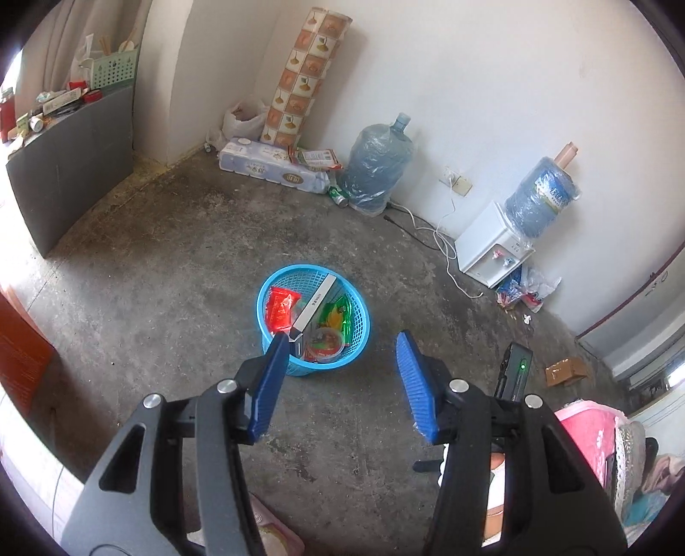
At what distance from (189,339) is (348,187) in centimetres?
91.3

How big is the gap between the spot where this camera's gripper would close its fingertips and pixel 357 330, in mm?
485

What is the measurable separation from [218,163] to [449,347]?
1.264 metres

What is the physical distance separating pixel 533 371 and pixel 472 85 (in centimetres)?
147.6

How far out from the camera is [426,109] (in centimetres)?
102.6

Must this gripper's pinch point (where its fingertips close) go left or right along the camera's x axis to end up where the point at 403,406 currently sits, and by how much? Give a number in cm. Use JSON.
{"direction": "right", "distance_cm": 18.0}

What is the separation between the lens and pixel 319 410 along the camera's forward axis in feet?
2.045

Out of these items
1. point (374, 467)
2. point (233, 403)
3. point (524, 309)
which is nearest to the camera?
point (233, 403)

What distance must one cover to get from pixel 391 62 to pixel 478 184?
759mm

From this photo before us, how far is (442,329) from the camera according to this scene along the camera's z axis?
98.0cm

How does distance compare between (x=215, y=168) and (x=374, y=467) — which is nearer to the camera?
(x=374, y=467)

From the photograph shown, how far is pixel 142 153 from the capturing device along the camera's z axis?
82.6cm

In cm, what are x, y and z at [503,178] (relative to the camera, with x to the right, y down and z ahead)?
(82.7, -48.9, 112.7)

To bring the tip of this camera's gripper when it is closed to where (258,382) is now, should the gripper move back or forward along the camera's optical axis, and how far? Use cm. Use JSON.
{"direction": "back", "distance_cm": 4.9}

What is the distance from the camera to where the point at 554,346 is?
132.4 cm

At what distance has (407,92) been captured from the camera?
0.994 meters

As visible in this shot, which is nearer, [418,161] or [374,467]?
[374,467]

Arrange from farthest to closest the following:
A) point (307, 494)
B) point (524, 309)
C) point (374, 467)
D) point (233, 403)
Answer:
point (524, 309) > point (374, 467) > point (307, 494) > point (233, 403)

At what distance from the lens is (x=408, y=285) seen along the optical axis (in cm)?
104.6

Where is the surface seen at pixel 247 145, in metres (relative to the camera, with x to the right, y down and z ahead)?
(-0.437, -0.574, 1.032)

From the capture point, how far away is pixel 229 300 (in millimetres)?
704

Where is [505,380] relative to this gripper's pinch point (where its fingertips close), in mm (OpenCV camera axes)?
(165, 76, 86)

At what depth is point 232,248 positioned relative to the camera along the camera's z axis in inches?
31.85

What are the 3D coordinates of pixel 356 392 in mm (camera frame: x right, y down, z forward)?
(33, 341, 695)

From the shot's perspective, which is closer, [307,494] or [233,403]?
[233,403]

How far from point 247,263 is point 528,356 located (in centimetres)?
77.9

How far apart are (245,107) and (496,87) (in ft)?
4.126
